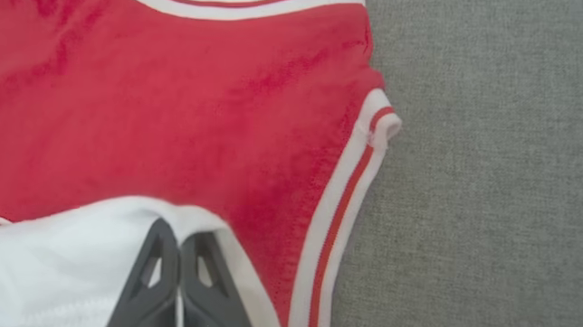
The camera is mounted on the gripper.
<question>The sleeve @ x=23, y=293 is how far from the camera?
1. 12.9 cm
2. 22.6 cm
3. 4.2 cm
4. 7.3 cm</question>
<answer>1</answer>
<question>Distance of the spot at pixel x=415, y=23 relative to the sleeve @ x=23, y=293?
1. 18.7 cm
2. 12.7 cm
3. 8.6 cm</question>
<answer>1</answer>
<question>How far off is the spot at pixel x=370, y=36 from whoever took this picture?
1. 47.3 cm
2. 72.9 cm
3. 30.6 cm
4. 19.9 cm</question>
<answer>4</answer>
